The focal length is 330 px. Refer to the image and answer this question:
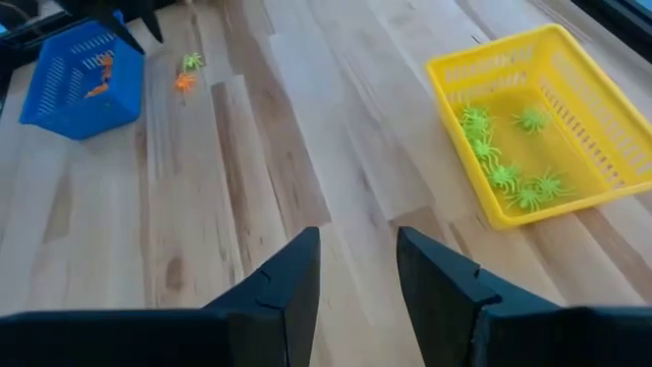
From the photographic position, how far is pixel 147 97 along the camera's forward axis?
0.426 meters

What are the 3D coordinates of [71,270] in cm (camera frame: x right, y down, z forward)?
(-26.1, 8.6, 32.6)

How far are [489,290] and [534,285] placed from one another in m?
0.212

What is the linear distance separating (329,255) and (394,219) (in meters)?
0.063

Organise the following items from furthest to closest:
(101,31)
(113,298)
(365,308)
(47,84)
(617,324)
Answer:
(101,31), (47,84), (113,298), (365,308), (617,324)

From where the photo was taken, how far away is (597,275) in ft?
0.758

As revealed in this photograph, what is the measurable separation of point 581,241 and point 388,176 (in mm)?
154

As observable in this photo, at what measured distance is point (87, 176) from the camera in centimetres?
38.2

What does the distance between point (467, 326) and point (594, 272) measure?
0.770ft

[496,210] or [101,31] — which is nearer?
[496,210]

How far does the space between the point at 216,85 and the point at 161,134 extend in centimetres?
8.8

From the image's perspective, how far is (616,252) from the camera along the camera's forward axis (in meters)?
0.235

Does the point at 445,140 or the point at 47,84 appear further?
the point at 47,84

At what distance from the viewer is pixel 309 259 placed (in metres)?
0.080

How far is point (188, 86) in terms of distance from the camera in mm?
418

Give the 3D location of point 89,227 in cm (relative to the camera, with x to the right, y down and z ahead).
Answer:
(-25.9, 4.6, 34.6)

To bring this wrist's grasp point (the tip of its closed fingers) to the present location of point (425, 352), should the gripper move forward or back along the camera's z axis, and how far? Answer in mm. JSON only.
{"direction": "back", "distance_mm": 25}

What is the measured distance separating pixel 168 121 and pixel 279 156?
6.38 inches

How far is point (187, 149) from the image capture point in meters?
0.368

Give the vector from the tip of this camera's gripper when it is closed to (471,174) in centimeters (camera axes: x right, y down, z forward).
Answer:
(10.2, -2.6, 16.2)

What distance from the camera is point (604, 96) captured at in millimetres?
236

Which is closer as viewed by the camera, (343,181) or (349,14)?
(343,181)

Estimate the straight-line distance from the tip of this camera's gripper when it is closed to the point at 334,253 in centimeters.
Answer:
17.4

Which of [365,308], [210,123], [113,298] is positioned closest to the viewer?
[365,308]

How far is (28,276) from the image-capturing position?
334 mm

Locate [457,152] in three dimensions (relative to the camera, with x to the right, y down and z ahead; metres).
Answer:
(0.111, -0.028, 0.294)

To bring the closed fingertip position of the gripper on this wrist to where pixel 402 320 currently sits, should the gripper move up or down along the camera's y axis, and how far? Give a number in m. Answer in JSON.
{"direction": "down", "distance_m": 0.082}
